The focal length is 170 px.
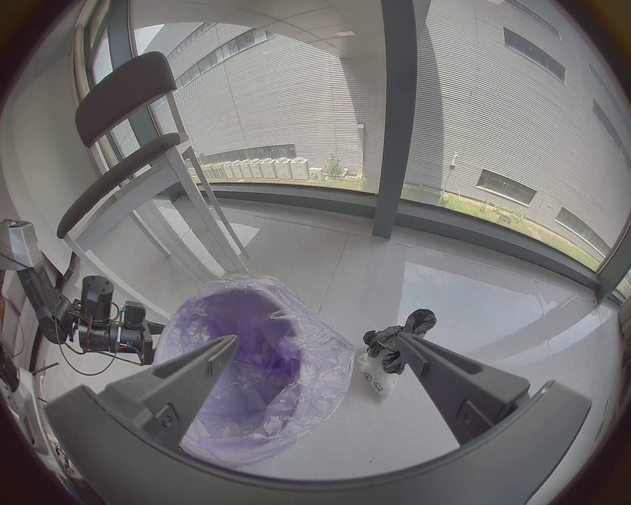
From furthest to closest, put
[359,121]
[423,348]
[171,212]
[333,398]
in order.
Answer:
[171,212]
[359,121]
[333,398]
[423,348]

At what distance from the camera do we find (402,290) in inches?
17.19

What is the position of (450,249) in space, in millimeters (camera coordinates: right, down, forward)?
(474, -11, 492)

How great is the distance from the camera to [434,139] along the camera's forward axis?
0.387 m

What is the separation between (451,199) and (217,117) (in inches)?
41.05

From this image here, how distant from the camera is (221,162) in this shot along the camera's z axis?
0.805 m

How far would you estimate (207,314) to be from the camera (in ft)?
0.770

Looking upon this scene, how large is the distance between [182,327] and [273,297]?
0.538ft

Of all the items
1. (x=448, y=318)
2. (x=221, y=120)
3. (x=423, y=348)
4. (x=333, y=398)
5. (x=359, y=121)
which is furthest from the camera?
(x=221, y=120)

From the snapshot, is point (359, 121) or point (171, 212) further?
point (171, 212)

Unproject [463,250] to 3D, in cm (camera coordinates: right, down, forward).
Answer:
(52.3, -0.5, 47.8)

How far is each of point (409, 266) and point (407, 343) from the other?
46.9 cm

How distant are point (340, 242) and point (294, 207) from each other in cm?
29.1

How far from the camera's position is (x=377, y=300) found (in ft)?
1.420

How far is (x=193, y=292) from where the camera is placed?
1.675 feet

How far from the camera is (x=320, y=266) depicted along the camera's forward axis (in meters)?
0.529

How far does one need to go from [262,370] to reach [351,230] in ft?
1.668

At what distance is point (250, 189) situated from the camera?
79.9cm

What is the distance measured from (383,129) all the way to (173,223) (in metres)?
1.173

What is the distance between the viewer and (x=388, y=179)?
412 millimetres

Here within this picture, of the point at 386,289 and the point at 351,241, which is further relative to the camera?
the point at 351,241

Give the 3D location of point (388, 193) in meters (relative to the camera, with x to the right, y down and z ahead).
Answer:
(0.209, -0.165, 0.443)

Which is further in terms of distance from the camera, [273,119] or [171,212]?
[171,212]
